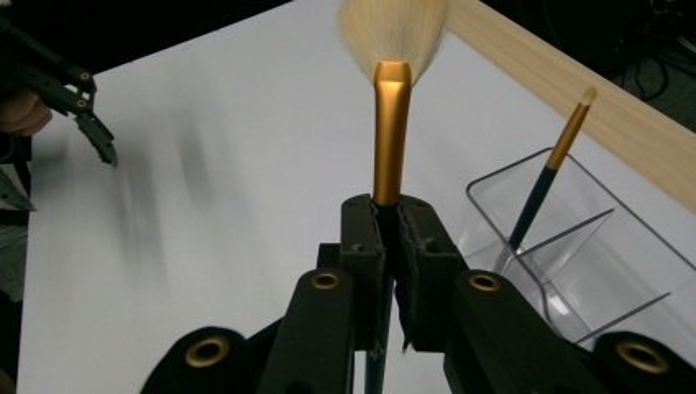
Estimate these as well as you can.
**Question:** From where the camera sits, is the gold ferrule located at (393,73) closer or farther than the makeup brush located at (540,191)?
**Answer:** Closer

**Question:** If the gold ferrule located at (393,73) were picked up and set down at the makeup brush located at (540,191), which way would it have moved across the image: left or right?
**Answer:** Right

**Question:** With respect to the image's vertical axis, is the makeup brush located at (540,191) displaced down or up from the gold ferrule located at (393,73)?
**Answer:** Down

